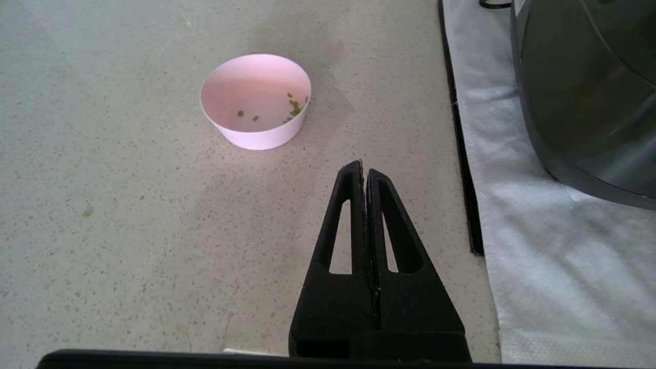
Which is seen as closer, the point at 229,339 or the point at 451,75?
the point at 229,339

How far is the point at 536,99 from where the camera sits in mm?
286

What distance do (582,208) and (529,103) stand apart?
0.421ft

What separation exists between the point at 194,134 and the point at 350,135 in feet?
0.587

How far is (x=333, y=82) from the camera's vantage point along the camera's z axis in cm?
42.4

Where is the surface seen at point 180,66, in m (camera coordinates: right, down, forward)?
(-0.196, -0.163, 0.440)

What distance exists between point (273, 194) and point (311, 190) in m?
0.040

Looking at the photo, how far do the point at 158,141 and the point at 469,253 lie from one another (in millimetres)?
350

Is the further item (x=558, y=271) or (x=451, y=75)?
(x=451, y=75)

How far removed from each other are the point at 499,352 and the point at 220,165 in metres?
0.314

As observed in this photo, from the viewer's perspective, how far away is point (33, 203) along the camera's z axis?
1.120 feet

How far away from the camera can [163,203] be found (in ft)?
1.116

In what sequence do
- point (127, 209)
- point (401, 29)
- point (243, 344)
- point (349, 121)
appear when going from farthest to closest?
point (401, 29) > point (349, 121) > point (127, 209) > point (243, 344)

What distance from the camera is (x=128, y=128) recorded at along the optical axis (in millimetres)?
388

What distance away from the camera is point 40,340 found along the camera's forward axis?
0.277 metres

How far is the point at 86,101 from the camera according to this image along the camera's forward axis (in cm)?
41.0

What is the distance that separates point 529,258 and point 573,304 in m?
0.048

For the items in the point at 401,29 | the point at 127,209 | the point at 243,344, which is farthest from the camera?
the point at 401,29

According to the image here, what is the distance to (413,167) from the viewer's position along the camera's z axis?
35.9 centimetres

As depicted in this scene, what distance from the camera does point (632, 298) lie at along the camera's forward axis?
0.286m

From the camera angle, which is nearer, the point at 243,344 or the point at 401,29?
the point at 243,344

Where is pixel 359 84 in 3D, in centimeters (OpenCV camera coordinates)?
(3.8, -13.2, 42.2)

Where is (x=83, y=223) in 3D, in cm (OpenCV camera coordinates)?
(-24.4, 3.4, 33.0)
